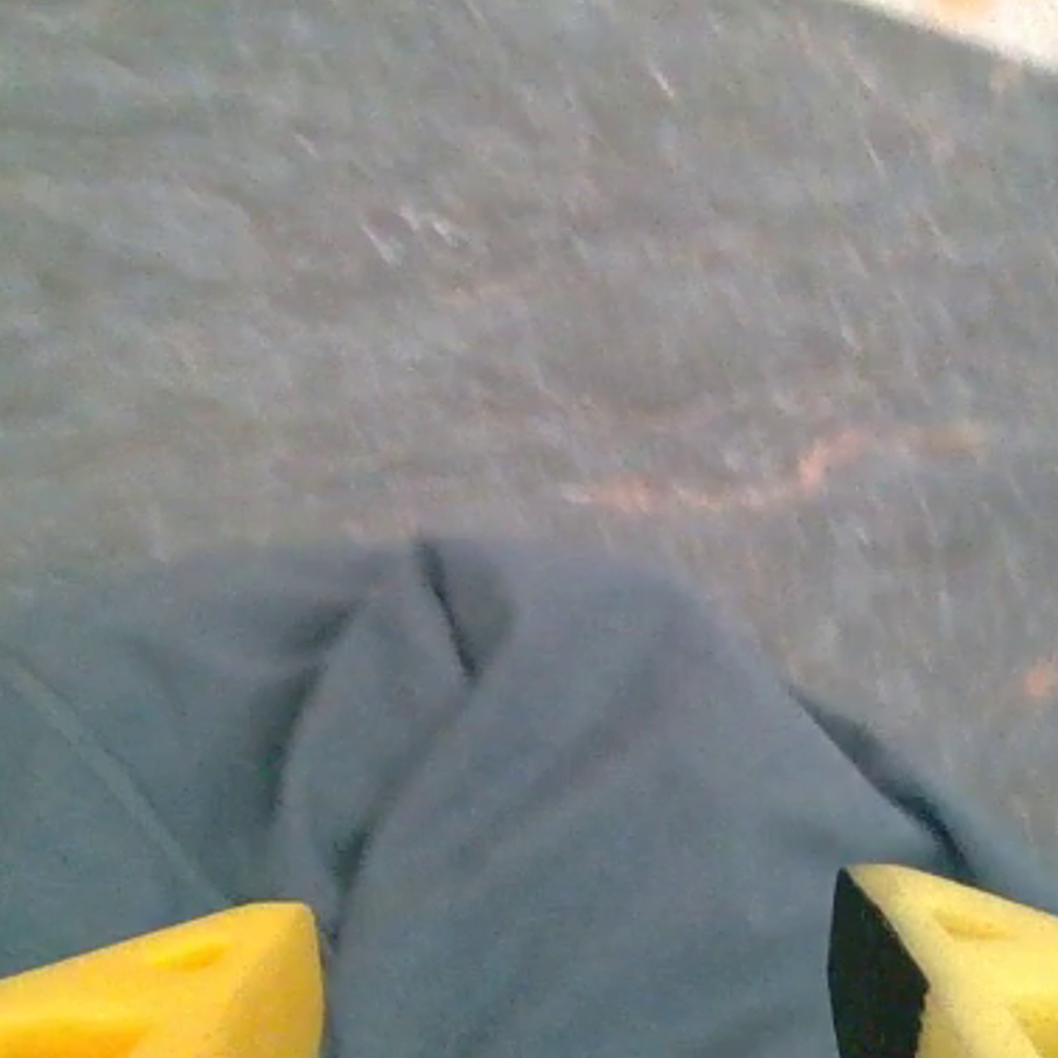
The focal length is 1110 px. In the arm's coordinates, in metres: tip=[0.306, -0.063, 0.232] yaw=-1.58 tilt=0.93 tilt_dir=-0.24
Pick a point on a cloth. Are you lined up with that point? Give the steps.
Cloth: at (562, 823)
Going straight down, the gripper lands at: (333, 1009)
Offset right in the image ~ 0.059 m
Offset up in the image ~ 0.049 m
Image right, in the arm's axes = (cos(yaw), sin(yaw)) = (cos(-1.58), sin(-1.58)) = (-0.009, -1.000)
Image up, in the arm's axes = (-sin(yaw), cos(yaw)) = (1.000, -0.009)
Move = offset right * image right + offset up * image up = 0.059 * (-0.009, -1.000) + 0.049 * (1.000, -0.009) = (0.048, -0.059) m
Target = tip + move = (0.306, -0.063) + (0.048, -0.059) = (0.354, -0.122) m
Length of the move = sqrt(0.048**2 + (-0.059)**2) = 0.076 m
Lined up (within 0.02 m)? 0.076 >= 0.02, so no
